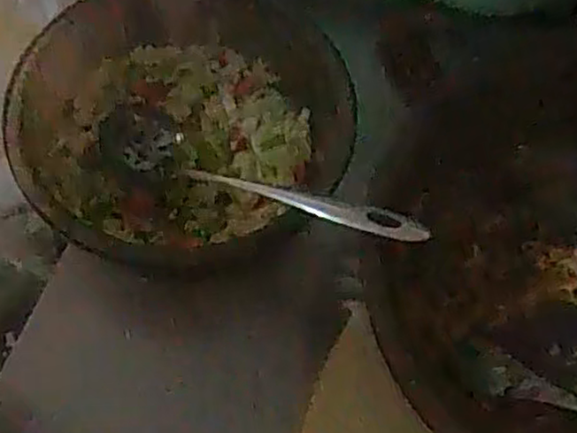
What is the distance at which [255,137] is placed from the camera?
57.6 centimetres

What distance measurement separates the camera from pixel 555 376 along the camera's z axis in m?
0.55

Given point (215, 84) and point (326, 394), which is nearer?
point (326, 394)

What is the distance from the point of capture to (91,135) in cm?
57.3

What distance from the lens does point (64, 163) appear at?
1.840 ft

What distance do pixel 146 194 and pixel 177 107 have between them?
8.1 centimetres

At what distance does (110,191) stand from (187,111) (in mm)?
97

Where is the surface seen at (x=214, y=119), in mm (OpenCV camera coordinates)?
(-63, -82, 580)

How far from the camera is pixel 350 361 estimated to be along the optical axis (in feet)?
1.74

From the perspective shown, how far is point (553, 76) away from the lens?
1.936 ft

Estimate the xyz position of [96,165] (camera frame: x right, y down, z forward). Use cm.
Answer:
(-16.2, -4.3, 56.8)

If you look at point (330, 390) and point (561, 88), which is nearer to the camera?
point (330, 390)

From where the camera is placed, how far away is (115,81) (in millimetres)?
588

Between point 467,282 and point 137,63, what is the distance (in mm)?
332

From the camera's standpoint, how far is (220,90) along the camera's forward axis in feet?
1.94

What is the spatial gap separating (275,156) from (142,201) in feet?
0.39

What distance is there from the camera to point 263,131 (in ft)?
1.89

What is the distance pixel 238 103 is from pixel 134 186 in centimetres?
11.2

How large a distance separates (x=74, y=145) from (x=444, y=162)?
317 mm

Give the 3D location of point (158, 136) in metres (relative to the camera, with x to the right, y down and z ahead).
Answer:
(-0.112, -0.068, 0.583)

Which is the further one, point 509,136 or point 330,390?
point 509,136
